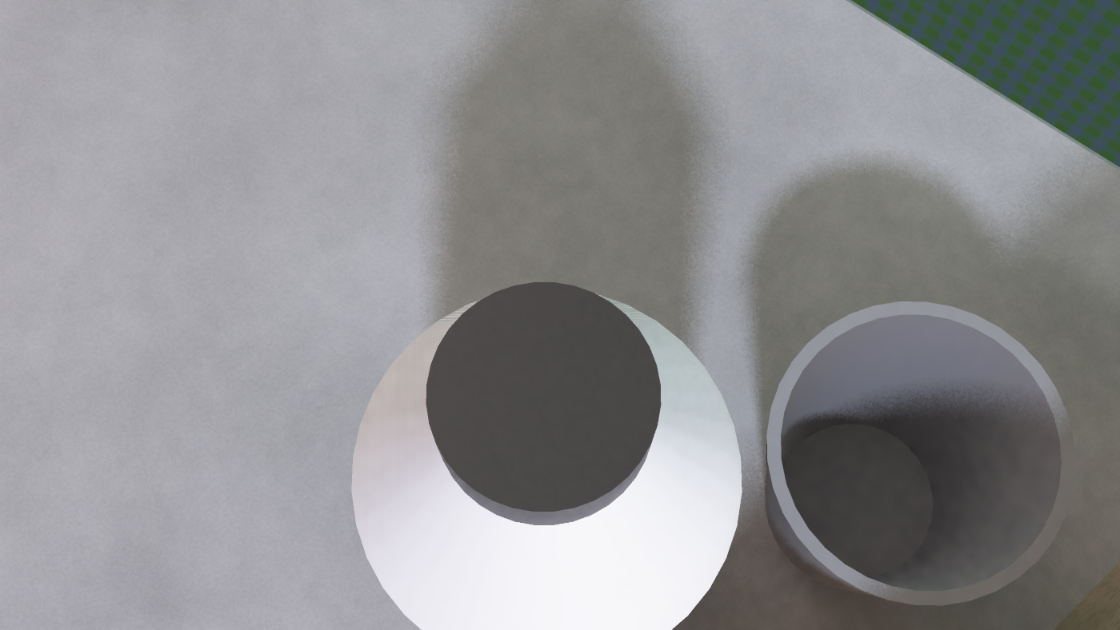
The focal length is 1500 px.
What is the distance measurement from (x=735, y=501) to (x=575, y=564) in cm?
4.1

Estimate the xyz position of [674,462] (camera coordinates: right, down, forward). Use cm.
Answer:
(1.7, 2.2, 22.4)

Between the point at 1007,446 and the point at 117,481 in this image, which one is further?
the point at 117,481

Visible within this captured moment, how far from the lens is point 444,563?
227mm

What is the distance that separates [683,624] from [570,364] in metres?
0.21

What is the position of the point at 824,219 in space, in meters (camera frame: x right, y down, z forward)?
(0.073, -0.027, 0.416)

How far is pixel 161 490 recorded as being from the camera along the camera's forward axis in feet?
1.30

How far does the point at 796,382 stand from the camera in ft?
1.07

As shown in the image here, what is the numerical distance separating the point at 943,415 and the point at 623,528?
0.17m

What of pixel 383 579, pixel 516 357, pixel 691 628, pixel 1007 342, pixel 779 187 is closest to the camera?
pixel 516 357

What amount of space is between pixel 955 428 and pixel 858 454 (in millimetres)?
33

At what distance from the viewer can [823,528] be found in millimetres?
389

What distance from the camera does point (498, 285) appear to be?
0.41m

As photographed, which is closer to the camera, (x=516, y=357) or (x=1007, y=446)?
(x=516, y=357)

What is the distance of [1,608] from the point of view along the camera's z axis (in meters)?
0.39

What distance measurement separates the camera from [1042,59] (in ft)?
2.28

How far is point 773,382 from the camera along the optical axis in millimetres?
403
